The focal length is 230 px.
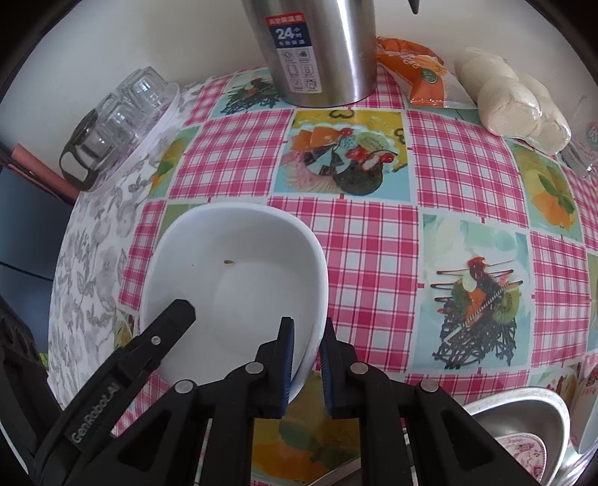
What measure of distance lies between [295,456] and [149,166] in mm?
373

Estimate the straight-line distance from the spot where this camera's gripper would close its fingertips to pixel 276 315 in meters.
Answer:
0.033

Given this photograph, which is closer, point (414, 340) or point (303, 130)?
point (414, 340)

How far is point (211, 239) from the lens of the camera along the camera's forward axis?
0.478 ft

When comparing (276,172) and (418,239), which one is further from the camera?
(276,172)

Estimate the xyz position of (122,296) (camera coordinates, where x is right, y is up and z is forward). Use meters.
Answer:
(-0.205, -0.038, 0.199)

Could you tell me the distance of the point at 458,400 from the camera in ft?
0.382

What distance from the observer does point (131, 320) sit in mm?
188

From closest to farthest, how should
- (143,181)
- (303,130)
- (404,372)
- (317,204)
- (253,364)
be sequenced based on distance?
1. (253,364)
2. (404,372)
3. (317,204)
4. (303,130)
5. (143,181)

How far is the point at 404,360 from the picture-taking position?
0.447 ft

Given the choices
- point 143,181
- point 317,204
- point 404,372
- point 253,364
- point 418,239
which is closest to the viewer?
point 253,364

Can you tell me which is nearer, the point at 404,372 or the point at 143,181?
the point at 404,372

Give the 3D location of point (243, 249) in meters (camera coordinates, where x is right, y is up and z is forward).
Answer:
(-0.042, 0.010, 0.157)

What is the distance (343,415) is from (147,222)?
0.264m

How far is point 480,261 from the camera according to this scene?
0.457ft

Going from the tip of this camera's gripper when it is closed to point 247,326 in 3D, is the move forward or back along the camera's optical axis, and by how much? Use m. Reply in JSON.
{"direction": "forward", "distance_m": 0.031}

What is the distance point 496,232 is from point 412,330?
0.112 m

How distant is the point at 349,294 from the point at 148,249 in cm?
20.8

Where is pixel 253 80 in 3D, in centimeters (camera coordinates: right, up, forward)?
(-7.4, 26.8, 25.2)

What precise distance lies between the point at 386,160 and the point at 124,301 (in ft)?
0.994

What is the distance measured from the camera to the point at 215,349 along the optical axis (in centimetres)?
15.5

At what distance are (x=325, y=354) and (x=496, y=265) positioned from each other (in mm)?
156

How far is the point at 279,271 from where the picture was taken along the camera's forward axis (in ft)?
0.529

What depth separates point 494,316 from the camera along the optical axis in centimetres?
12.6

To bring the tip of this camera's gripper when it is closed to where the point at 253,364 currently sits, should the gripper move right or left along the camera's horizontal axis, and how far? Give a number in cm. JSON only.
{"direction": "left", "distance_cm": 2.0}

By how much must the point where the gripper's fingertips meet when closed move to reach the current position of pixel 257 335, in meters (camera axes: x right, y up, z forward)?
(-0.034, -0.015, 0.027)

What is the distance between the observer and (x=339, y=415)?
0.207 ft
